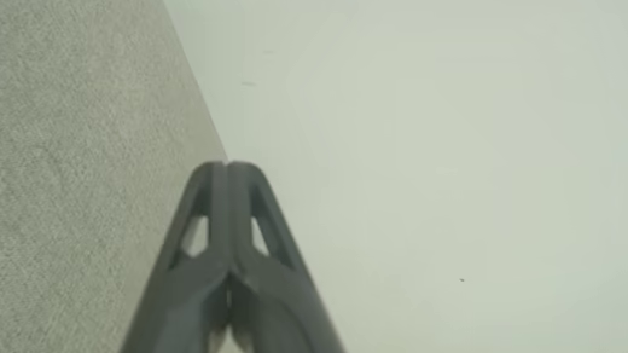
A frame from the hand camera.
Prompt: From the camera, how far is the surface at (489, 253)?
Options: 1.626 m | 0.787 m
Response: 0.787 m

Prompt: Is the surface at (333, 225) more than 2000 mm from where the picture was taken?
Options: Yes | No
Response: No

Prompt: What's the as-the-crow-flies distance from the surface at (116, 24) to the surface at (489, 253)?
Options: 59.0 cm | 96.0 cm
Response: 59.0 cm

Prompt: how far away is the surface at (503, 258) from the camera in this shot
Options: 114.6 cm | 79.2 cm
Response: 79.2 cm

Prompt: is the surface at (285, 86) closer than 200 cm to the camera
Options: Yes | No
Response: Yes

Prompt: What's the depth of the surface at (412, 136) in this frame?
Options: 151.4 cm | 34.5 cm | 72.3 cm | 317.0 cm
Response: 72.3 cm

